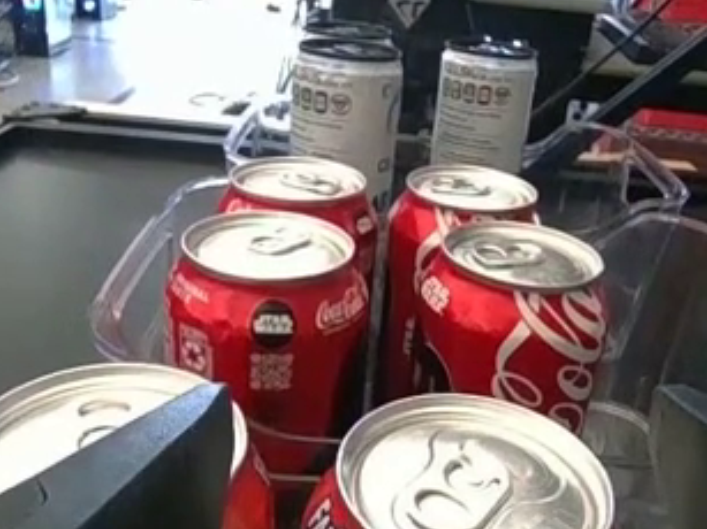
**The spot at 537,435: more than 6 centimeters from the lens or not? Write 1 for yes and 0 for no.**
1

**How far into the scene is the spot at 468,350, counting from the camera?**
Looks like 23.5 centimeters.

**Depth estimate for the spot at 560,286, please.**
22.7 centimeters or so.

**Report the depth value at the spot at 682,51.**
I'd say 70.9 centimeters.

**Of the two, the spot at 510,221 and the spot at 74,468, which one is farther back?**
Probably the spot at 510,221.

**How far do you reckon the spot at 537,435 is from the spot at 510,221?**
roughly 13.2 centimeters

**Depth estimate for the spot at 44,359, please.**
The spot at 44,359 sits about 39.4 centimeters away.

